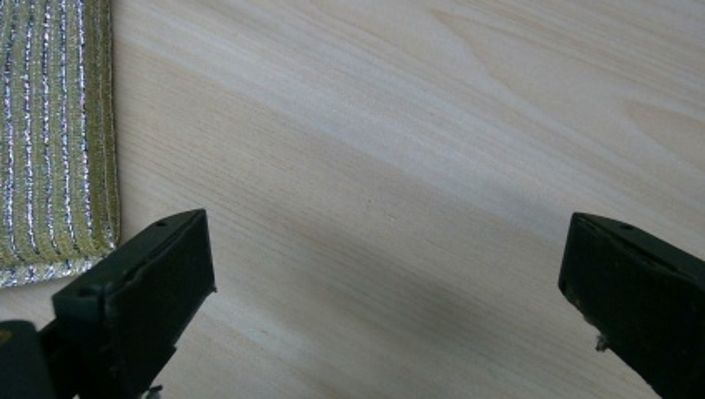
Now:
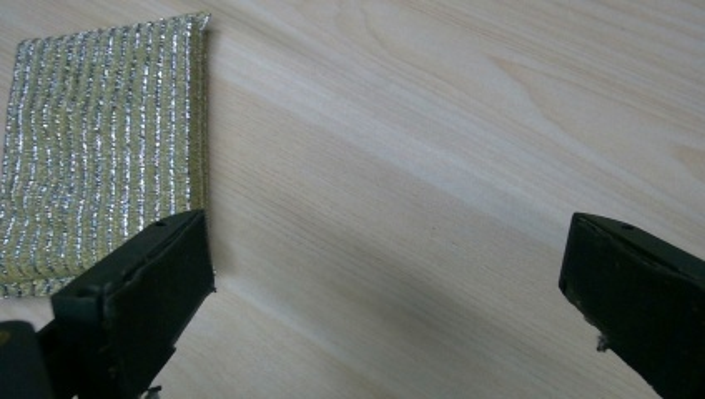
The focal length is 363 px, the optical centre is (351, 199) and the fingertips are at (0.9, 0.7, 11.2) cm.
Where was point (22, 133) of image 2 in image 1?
out of view
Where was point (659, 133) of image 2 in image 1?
[609, 88]
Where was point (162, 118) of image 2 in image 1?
[50, 88]
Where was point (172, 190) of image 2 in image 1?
[66, 171]
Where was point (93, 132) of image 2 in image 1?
out of view
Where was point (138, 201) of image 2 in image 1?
[26, 186]
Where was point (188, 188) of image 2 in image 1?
[86, 168]
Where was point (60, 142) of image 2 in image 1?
out of view
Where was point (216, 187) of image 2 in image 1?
[127, 166]
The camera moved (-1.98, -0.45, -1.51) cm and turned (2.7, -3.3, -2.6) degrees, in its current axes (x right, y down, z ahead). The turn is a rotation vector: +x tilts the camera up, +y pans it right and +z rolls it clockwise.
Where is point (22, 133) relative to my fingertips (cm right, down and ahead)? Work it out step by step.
Match in image 1: out of view, so can't triangulate
Depth by eye ≈ 16.5 cm
Right of the camera = (x - centre x) * depth / focal length = (22 - 351) * 16.5 / 363 = -15.0 cm
Down from the camera = (y - centre y) * depth / focal length = (133 - 199) * 16.5 / 363 = -3.0 cm
Offset = (right, down, depth) - fingertips = (-15.0, -3.0, 16.5) - (0.9, 0.7, 11.2) = (-15.9, -3.7, 5.3) cm
Is that point where the fingertips would close? no
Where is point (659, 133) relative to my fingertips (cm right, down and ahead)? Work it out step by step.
Match in image 1: (609, 88)
Lens distortion: small
Without the rotation = (609, 88) rotated by (-2.7, 3.3, 2.6) degrees = (643, 115)
Disparity in y = 115 - 133 = -18 px
Pixels from centre = 115 - 199 = -84 px
Depth = (focal length * move down - pixels from centre * move ahead) / disparity = (363 * (-0.45) - (-84) * (-1.51)) / (-18) = (-163.35 - 126.84) / (-18) = -290.19 / (-18) = 16.1 cm
Right of the camera = (x - centre x) * depth / focal length = (659 - 351) * 16.1 / 363 = 13.7 cm
Down from the camera = (y - centre y) * depth / focal length = (133 - 199) * 16.1 / 363 = -2.9 cm
Offset = (right, down, depth) - fingertips = (13.7, -2.9, 16.1) - (0.9, 0.7, 11.2) = (12.8, -3.6, 4.9) cm
Is that point where the fingertips would close? no
